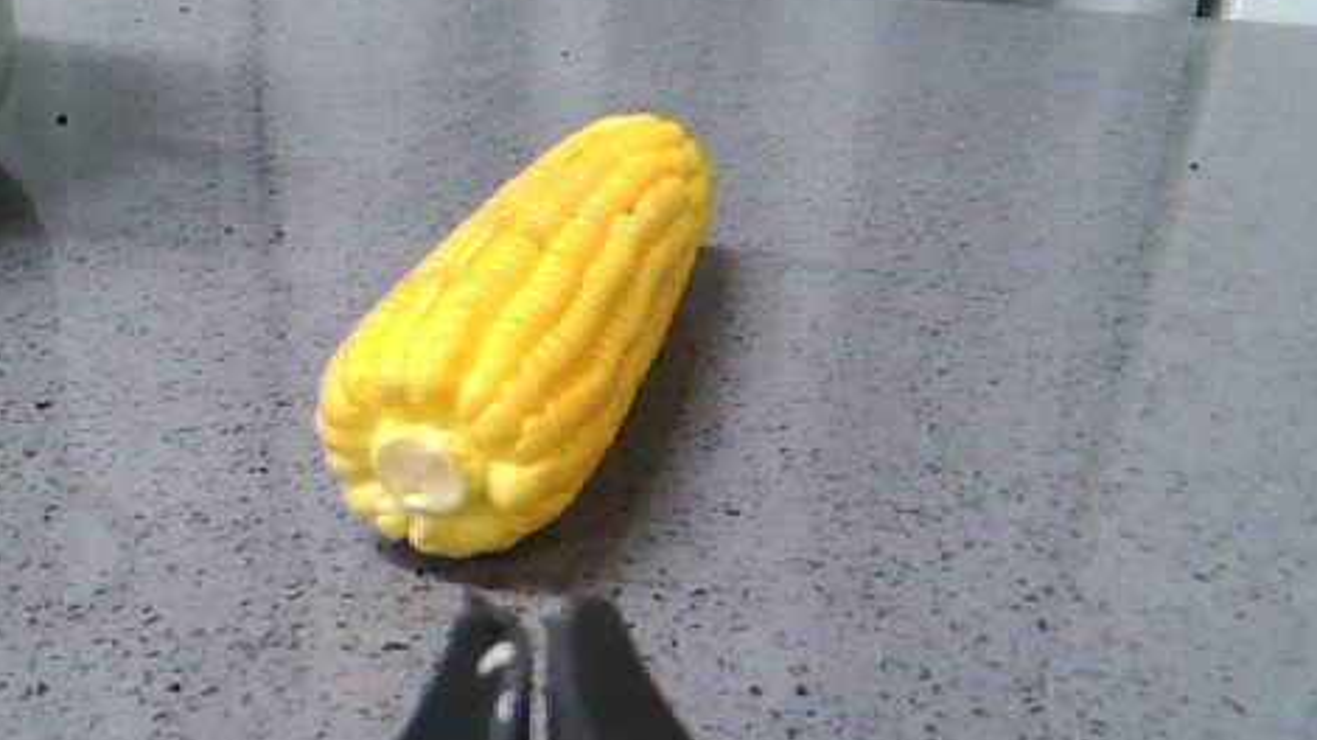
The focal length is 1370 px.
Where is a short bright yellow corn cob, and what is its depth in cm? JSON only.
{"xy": [480, 388], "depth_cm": 23.0}
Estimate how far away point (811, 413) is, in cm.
30.3
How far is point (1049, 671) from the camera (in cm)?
23.0
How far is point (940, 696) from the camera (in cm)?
22.4
